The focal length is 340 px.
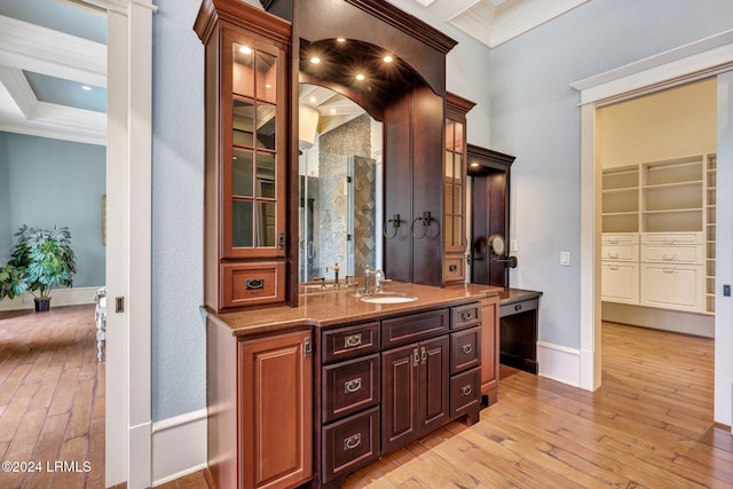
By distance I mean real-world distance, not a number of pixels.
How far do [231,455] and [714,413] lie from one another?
309cm

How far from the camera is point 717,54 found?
2.28m

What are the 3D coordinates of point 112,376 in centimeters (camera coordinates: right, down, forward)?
(-125, 65, 169)

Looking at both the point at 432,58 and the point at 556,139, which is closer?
the point at 432,58

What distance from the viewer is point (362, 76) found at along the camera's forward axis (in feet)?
8.31

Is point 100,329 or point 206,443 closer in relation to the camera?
point 206,443

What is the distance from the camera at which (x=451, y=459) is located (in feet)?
6.34

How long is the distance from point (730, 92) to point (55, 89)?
280 inches

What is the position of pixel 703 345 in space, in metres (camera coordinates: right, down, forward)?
(3.98, 1.19, 4.05)

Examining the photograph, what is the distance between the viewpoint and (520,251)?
344 centimetres

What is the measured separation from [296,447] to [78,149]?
280 inches

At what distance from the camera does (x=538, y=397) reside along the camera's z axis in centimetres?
272

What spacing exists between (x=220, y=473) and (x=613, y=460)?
2.09 metres

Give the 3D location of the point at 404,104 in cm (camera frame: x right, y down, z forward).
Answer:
(31, -111, 274)

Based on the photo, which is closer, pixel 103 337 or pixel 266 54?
pixel 266 54

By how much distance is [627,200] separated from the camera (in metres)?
5.17

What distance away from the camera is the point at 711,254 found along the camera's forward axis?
4.33 meters

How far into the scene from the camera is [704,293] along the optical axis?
165 inches

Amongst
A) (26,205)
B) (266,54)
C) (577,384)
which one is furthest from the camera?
(26,205)

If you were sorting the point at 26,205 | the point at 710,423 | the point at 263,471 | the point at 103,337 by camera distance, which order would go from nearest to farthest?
the point at 263,471 < the point at 710,423 < the point at 103,337 < the point at 26,205

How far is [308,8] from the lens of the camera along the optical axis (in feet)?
6.05

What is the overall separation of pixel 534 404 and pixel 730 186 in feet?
6.52

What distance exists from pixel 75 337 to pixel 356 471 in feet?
13.9
